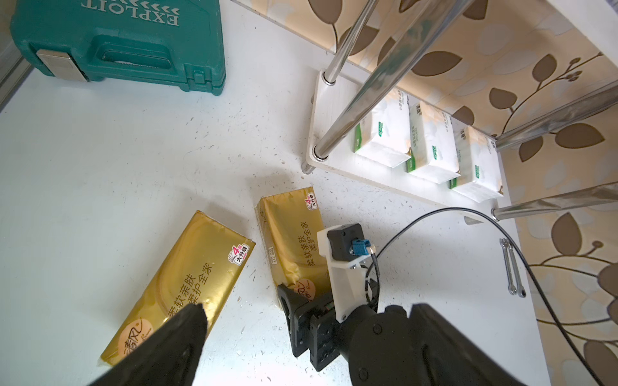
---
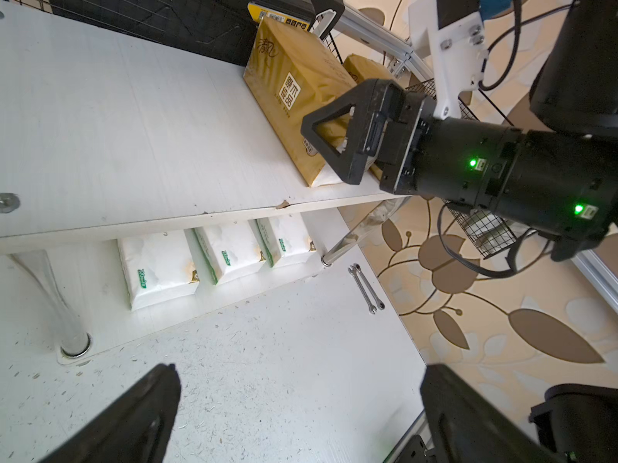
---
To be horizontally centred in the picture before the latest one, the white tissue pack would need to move left.
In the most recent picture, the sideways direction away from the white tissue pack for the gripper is right.
